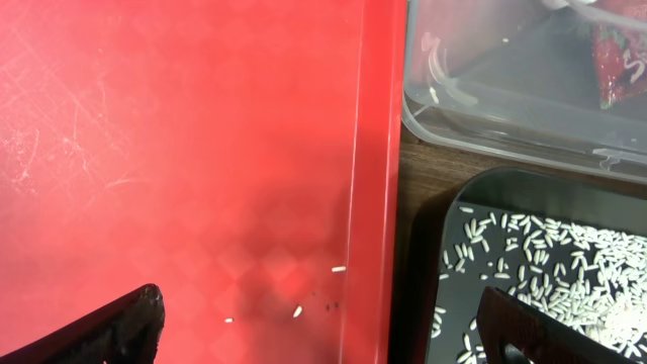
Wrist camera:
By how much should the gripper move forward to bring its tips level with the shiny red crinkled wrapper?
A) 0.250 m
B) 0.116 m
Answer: B) 0.116 m
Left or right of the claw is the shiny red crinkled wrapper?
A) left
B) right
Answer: B) right
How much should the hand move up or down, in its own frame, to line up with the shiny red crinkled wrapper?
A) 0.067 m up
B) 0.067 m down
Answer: A) 0.067 m up
